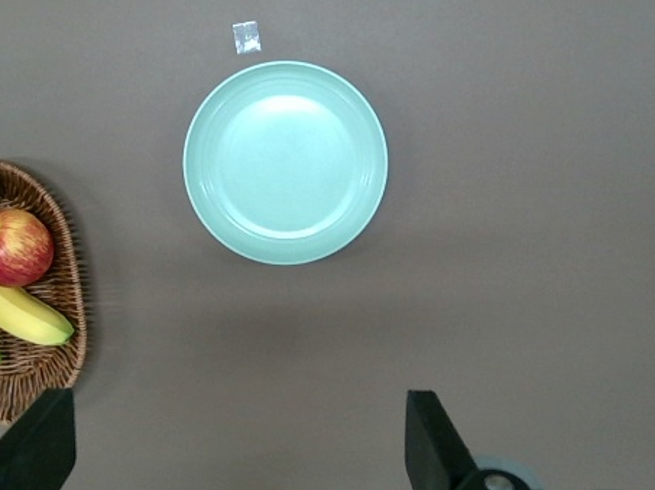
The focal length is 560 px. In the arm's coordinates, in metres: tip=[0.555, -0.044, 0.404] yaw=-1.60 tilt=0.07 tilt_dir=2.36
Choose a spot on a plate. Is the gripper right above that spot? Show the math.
Plate: at (284, 151)
Where the gripper would land: (287, 195)
Gap right in the picture ≈ -0.003 m
Gap up in the picture ≈ 0.045 m
Picture right, in the arm's axes = (cos(yaw), sin(yaw)) = (cos(-1.60), sin(-1.60)) = (-0.029, -1.000)
Picture up, in the arm's axes = (-sin(yaw), cos(yaw)) = (1.000, -0.029)
Move = gap right × picture right + gap up × picture up = -0.003 × (-0.029, -1.000) + 0.045 × (1.000, -0.029) = (0.045, 0.002) m
Goal = tip + move = (0.555, -0.044) + (0.045, 0.002) = (0.600, -0.042) m
Distance to move = √(0.045² + 0.002²) = 0.045 m
Lined up (within 0.02 m)? 0.045 ≥ 0.02, so no
